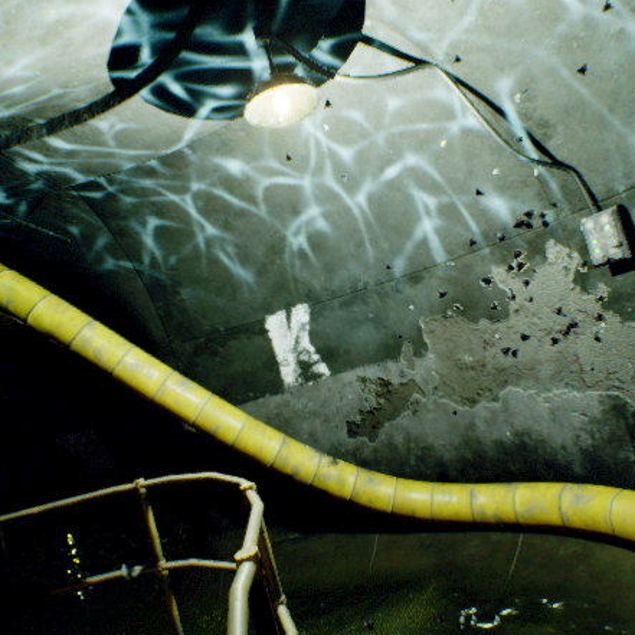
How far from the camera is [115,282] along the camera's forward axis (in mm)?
5646

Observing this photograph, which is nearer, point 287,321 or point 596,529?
point 596,529

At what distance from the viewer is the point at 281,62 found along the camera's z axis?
332 cm

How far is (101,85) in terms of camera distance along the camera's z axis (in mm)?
3215

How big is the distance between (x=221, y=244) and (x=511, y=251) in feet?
10.4

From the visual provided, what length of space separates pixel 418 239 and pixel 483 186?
0.92 m

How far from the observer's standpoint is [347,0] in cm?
302

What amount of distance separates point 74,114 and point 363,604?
16.3 ft

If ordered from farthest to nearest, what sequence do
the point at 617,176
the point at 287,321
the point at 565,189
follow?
the point at 287,321 > the point at 565,189 > the point at 617,176

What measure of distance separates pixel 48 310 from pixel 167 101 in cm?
257

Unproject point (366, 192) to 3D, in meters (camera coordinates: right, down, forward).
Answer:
(0.51, -1.29, 4.79)

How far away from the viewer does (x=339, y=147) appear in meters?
4.42

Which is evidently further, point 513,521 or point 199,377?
point 199,377

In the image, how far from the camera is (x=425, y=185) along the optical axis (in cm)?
449

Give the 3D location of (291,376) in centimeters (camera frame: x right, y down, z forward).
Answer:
(-32, 76, 590)

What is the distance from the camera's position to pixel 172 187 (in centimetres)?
480

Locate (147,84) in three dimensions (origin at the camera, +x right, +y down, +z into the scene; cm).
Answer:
(-115, -158, 322)

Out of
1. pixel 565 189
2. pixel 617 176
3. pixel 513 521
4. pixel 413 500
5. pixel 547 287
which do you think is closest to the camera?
pixel 617 176

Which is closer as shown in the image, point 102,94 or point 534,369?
point 102,94

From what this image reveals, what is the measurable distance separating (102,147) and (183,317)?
8.20ft

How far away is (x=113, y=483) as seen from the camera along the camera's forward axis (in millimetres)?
10911

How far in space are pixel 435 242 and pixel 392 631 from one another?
12.3 feet

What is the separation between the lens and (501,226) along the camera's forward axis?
4304 millimetres
